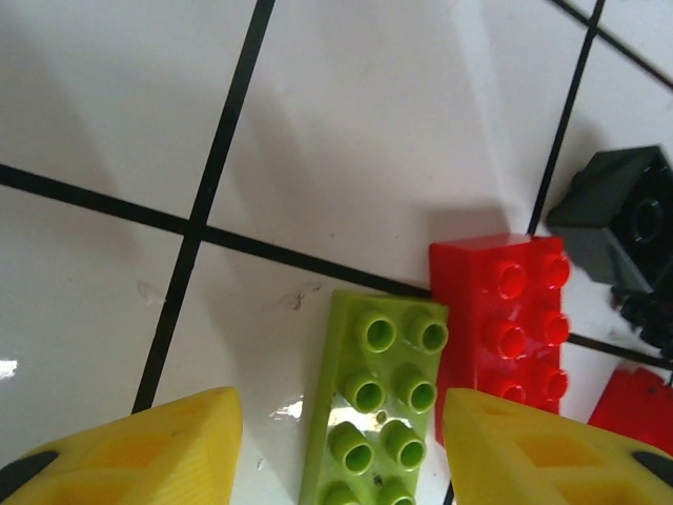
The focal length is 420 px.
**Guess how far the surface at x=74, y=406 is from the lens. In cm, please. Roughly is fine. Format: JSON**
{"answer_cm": 9}

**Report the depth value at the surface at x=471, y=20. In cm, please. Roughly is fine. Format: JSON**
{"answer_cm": 12}

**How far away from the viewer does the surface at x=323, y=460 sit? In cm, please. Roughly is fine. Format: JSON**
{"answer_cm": 11}

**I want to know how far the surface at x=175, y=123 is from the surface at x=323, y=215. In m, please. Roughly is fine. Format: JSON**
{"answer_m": 0.04}

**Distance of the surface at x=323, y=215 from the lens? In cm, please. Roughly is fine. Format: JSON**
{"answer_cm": 11}

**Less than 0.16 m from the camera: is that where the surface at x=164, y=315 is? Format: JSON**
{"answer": true}

